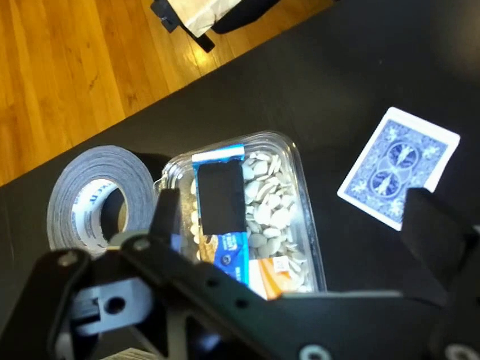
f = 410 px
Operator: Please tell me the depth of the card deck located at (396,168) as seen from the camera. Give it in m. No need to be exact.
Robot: 0.38m
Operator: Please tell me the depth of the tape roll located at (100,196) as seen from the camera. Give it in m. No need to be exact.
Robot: 0.52m
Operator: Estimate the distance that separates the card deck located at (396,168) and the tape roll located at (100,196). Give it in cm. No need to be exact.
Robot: 34cm
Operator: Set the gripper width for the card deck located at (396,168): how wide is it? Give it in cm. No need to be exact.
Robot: 7cm
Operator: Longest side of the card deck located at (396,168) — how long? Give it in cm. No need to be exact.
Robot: 10cm
